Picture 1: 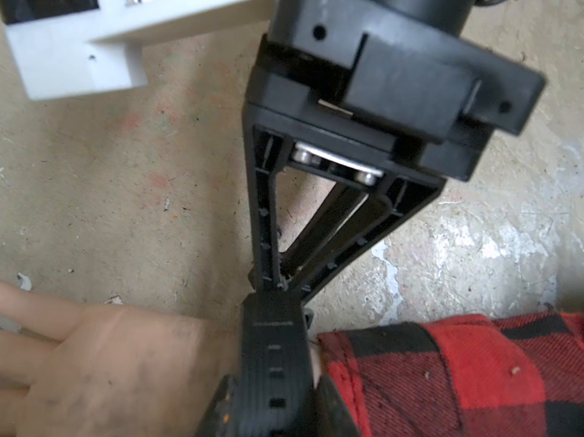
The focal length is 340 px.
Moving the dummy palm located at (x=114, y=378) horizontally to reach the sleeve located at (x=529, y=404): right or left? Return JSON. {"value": "right"}
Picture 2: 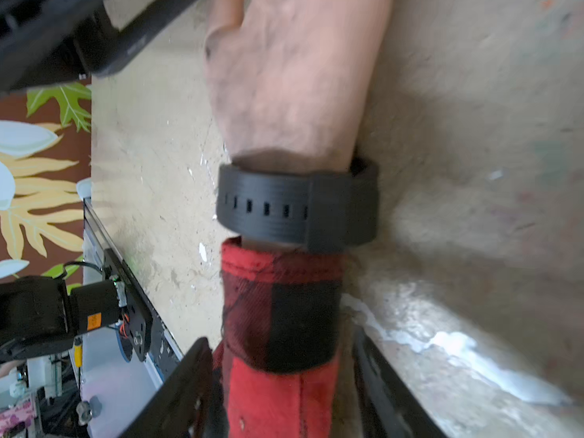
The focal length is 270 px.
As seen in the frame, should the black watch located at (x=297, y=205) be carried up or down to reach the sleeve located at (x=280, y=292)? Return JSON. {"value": "down"}
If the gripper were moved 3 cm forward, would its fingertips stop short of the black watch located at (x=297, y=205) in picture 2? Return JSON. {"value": false}
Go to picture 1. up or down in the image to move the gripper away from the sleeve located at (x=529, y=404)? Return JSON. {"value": "up"}
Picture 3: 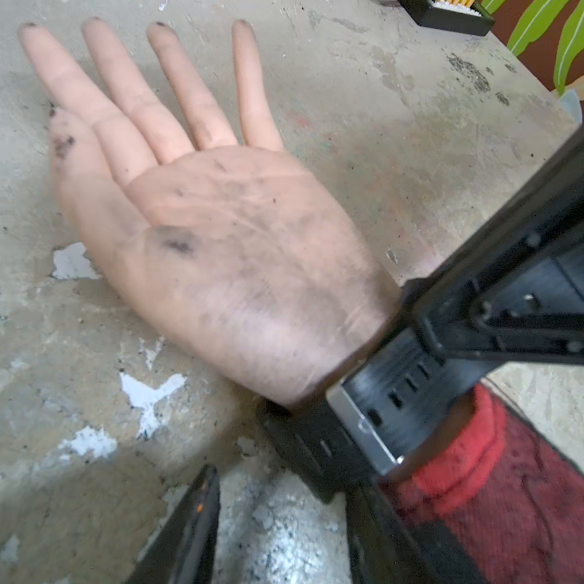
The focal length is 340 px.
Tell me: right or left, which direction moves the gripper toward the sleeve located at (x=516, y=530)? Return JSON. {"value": "right"}
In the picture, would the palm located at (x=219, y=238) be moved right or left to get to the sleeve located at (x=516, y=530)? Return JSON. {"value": "right"}
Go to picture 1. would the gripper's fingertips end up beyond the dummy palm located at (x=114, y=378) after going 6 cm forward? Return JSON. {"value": true}
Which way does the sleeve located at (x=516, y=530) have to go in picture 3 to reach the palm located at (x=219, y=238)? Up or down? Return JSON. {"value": "up"}
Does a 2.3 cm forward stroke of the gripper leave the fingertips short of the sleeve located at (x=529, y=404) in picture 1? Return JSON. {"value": false}
